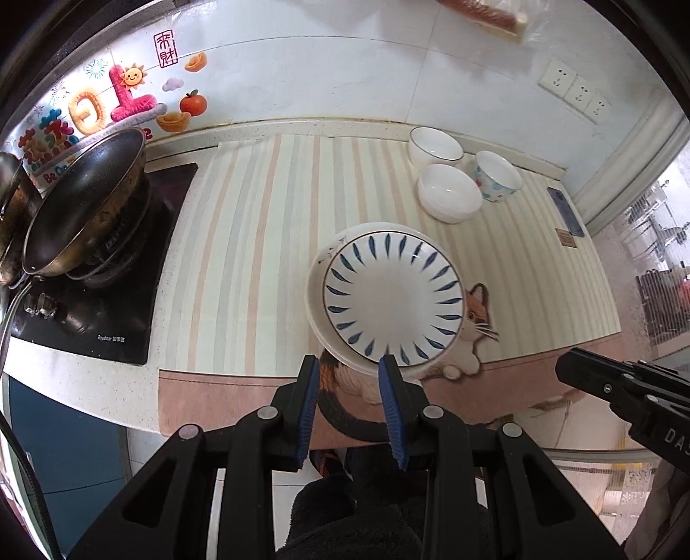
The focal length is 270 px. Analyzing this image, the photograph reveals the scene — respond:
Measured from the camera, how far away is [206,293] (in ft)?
1.100

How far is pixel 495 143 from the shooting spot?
501 mm

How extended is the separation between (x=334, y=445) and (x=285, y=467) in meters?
0.252

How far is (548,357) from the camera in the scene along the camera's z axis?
346 mm

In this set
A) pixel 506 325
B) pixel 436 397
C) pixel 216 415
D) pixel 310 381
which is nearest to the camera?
pixel 310 381

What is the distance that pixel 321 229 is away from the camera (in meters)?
0.391

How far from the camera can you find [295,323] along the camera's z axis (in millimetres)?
333

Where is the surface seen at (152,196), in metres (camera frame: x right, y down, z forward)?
(-0.383, -0.190, 0.392)

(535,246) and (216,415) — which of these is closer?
(216,415)

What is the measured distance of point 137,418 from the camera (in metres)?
0.253

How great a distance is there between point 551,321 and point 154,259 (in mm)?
692

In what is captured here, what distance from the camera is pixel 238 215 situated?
0.389 m

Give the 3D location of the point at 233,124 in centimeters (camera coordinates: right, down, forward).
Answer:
(-23.7, -35.1, 43.3)

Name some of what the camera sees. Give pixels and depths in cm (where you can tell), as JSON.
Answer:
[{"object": "dark wok", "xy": [86, 202]}, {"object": "blue-leaf patterned plate", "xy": [393, 297], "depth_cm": 34.5}, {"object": "blue-dotted bowl", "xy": [498, 174], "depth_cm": 45.2}, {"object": "plain white plate", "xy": [317, 280], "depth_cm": 31.3}, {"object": "dark-rimmed white bowl", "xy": [436, 146], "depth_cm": 46.9}, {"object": "gas stove", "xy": [99, 275]}]

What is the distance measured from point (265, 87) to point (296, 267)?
357mm

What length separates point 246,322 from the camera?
0.327 meters

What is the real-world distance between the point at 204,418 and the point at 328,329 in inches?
7.82
